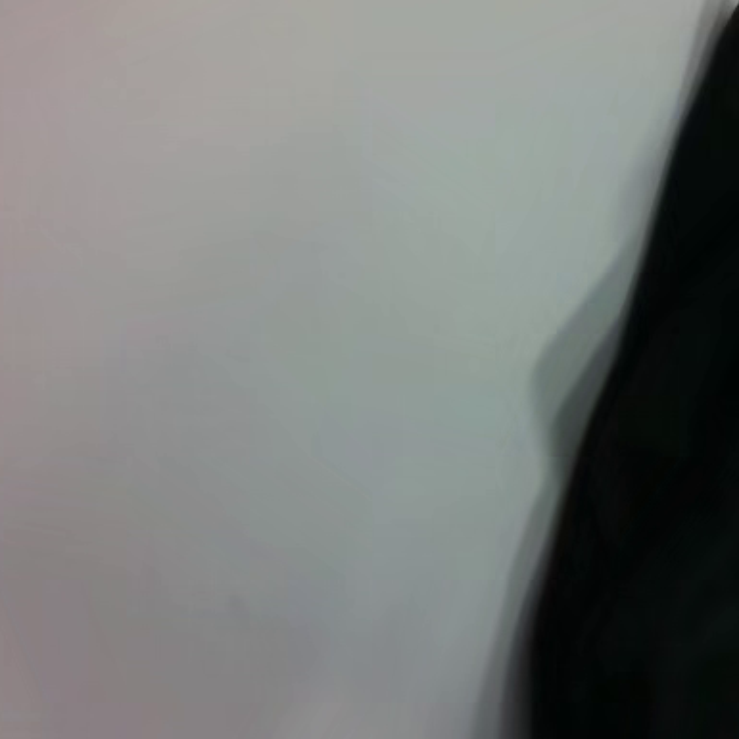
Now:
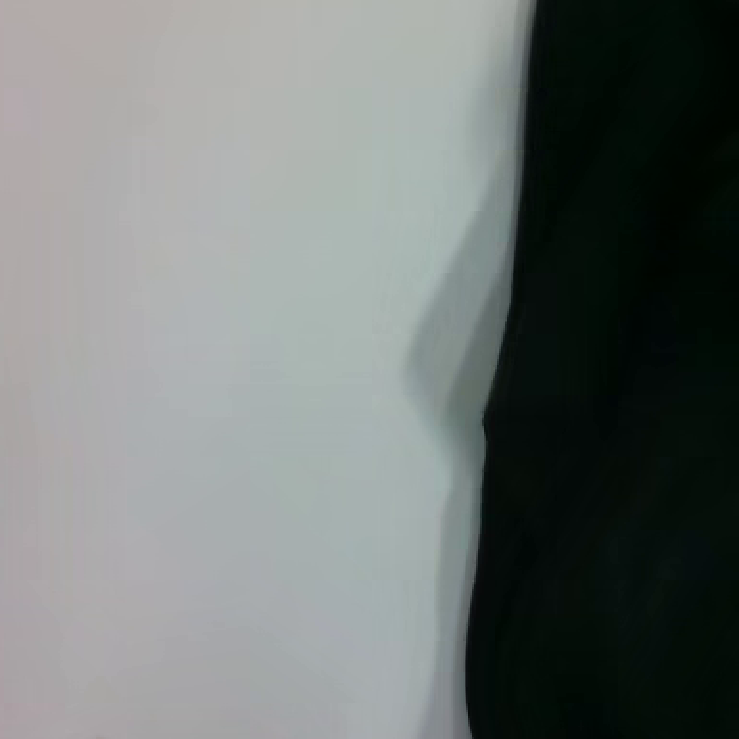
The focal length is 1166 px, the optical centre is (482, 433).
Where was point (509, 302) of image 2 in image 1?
[613, 355]
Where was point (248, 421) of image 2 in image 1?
[421, 364]
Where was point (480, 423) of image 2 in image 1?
[578, 445]
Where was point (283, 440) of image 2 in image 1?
[440, 392]
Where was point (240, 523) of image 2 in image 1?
[395, 448]
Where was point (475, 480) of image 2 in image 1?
[559, 492]
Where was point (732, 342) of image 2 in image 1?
out of view
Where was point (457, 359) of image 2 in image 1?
[569, 385]
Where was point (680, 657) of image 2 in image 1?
[692, 698]
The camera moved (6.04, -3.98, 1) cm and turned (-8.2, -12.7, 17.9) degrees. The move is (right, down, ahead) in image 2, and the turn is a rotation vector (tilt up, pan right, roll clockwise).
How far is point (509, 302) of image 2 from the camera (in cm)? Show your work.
Same point in image 1: (613, 355)
Lens distortion: small
Without the rotation = (613, 355) rotated by (8.2, 12.7, -17.9) degrees = (828, 97)
Disparity in x = 828 − 509 = 319 px
Pixels from centre = 828 − 482 = 346 px
Depth = (focal length × move right − pixels from centre × move ahead) ÷ disparity = (1166 × 6.04 − 346 × 1) ÷ 319 = (7042.64 − 346) ÷ 319 = 6696.64 ÷ 319 = 21.0 cm
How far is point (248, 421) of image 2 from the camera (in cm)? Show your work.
Same point in image 1: (421, 364)
Lens distortion: small
Without the rotation = (421, 364) rotated by (8.2, 12.7, -17.9) degrees = (633, 176)
Disparity in x = 633 − 248 = 385 px
Pixels from centre = 633 − 482 = 151 px
Depth = (focal length × move right − pixels from centre × move ahead) ÷ disparity = (1166 × 6.04 − 151 × 1) ÷ 385 = (7042.64 − 151) ÷ 385 = 6891.64 ÷ 385 = 17.9 cm
